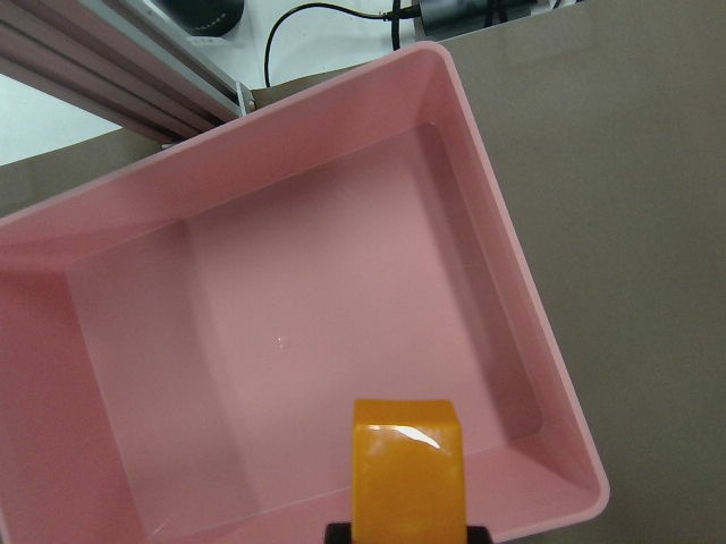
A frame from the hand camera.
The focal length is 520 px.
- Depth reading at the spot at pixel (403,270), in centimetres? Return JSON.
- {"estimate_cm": 35.8}
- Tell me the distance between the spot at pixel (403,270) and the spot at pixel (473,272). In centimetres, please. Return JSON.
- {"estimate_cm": 4.7}
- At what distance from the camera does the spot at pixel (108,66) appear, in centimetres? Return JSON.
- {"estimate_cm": 24.7}
